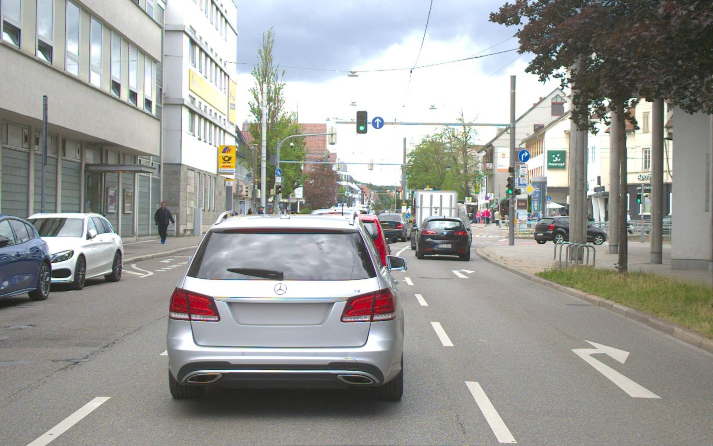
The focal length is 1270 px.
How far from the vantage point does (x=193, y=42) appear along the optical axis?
61580 mm

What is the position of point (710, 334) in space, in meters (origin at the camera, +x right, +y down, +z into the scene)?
(4.41, 1.43, 15.73)

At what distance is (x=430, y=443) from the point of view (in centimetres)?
837

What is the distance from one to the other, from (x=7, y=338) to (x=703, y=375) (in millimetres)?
7985

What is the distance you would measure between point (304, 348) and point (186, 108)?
5357 cm

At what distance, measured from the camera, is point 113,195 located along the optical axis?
47.6m

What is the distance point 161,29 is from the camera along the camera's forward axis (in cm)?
5191

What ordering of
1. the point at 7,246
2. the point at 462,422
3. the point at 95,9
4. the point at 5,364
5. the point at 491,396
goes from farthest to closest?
the point at 95,9, the point at 7,246, the point at 5,364, the point at 491,396, the point at 462,422

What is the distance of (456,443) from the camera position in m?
8.49

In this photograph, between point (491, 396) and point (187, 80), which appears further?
point (187, 80)

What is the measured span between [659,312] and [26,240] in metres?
9.84

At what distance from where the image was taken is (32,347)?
14108 mm

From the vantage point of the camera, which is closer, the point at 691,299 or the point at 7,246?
the point at 7,246

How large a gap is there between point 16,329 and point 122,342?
2.25 metres

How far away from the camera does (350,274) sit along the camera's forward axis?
9025 mm

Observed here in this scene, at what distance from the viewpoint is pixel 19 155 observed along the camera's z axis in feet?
115

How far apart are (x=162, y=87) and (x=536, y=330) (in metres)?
39.0

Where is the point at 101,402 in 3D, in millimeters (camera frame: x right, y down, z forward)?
(-1986, 1438, 10026)

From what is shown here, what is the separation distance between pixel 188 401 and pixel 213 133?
195 ft

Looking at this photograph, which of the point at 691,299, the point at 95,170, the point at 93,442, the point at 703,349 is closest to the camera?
the point at 93,442

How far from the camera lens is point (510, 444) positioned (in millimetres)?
8418

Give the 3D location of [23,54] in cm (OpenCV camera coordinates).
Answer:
(-834, -412, 3212)

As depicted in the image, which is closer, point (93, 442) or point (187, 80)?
point (93, 442)
